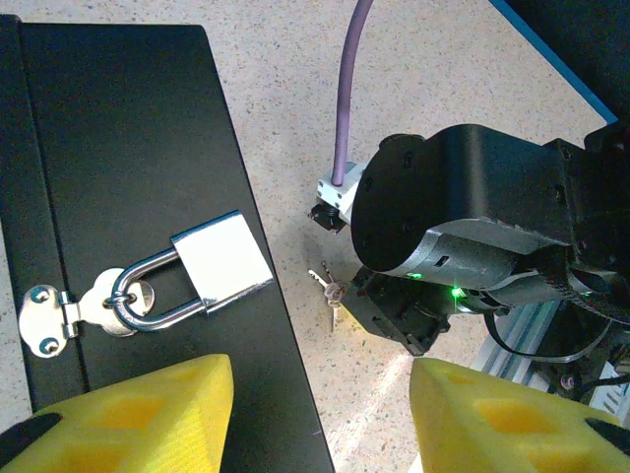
horizontal and vertical fingertip correction for the padlock near <221, 261>:
left 3.4 cm, then up 0.5 cm
fingertip distance (the metal hasp near <49, 315>):
8.8 cm
fingers to the padlock near <221, 261> forward along the gripper's axis:
4.5 cm
